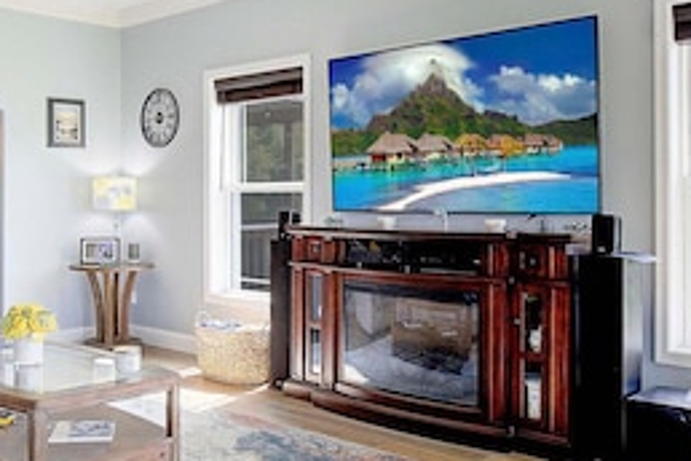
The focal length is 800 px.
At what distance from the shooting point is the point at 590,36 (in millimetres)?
4027

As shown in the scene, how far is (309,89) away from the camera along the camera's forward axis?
520 cm

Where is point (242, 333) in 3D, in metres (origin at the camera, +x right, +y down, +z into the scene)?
(-0.68, 0.66, 5.03)

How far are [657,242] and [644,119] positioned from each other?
577 millimetres

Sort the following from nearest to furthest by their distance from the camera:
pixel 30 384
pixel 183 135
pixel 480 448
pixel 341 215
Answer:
1. pixel 30 384
2. pixel 480 448
3. pixel 341 215
4. pixel 183 135

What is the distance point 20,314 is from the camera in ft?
10.4

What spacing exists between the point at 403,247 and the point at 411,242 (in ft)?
0.20

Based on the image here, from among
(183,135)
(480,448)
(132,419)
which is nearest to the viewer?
(132,419)

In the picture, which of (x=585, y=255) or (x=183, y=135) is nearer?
(x=585, y=255)

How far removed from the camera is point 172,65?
6.03 m

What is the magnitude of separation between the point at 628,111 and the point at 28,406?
3006 millimetres

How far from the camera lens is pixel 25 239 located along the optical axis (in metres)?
5.80

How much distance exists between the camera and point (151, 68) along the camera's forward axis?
20.3ft

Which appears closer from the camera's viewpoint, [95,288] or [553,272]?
[553,272]

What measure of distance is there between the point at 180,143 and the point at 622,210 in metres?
3.28

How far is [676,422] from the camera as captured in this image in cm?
351

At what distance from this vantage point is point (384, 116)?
187 inches

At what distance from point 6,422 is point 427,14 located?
3.13m

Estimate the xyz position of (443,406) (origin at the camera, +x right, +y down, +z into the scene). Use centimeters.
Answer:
(46, 87, 410)

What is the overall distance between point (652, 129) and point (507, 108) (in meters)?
0.70

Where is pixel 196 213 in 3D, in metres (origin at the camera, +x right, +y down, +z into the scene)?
(-1.14, -0.13, 5.91)

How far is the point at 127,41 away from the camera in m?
6.38

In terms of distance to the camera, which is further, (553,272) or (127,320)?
(127,320)
